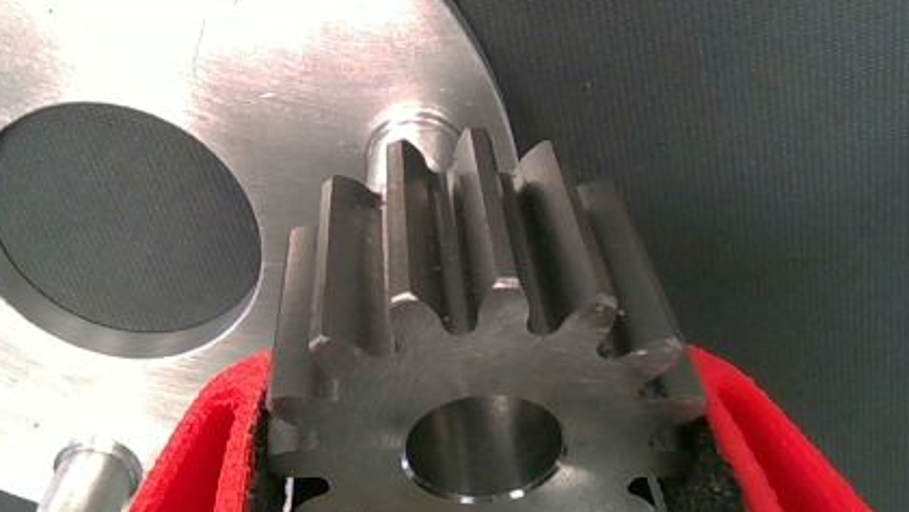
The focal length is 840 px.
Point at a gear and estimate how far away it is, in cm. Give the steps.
Position in the image: (482, 385)
Opposite edges: (275, 349), (683, 349)
Size in pixels = 683 − 275 = 408 px
Physical size ≈ 3.8 cm
Distance from the camera = focal length × physical size ÷ size in pixels = 840 × 3.8 ÷ 408 = 7.8 cm
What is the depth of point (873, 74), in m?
0.13
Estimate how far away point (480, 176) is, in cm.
8.5
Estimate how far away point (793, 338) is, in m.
0.15
